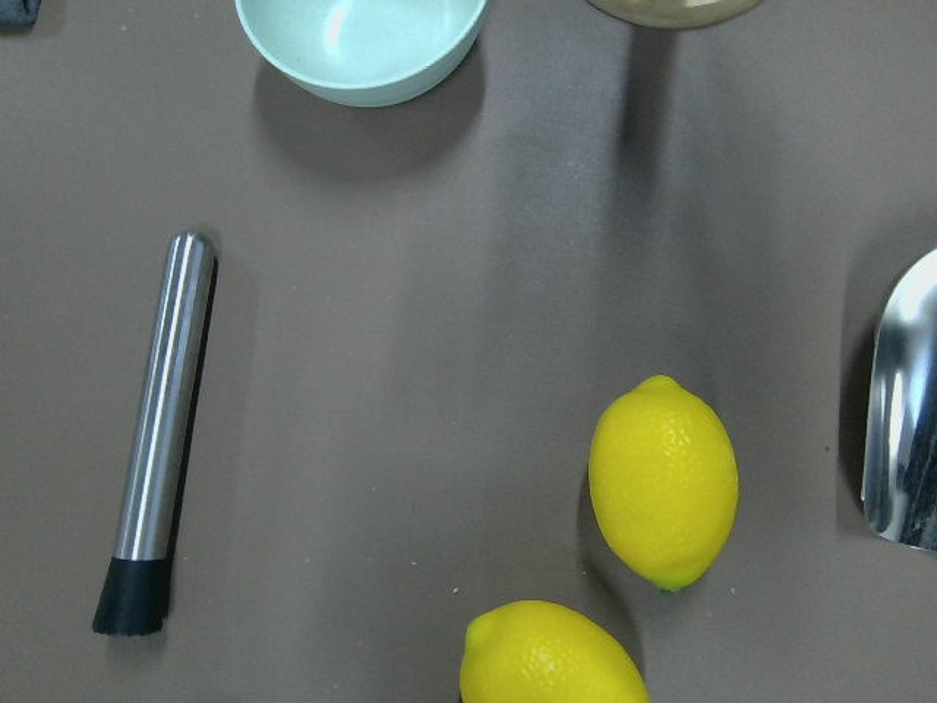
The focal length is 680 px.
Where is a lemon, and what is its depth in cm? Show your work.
Position in the image: (662, 457)
Edges: (601, 419), (724, 542)
Apparent size = √((724 - 601)² + (542 - 419)²) = 174 px
Actual size ≈ 7.2 cm
Distance from the camera = focal length × actual size / apparent size = 680 × 7.2 / 174 = 28.1 cm
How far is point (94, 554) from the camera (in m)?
0.36
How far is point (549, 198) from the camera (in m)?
0.37
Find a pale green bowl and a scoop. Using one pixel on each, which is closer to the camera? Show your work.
Pale green bowl: at (356, 51), depth ≈ 39.2 cm
Scoop: at (899, 472), depth ≈ 32.0 cm
Compare the depths: 32.0 < 39.2
Closer to the camera: scoop
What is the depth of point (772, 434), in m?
0.34
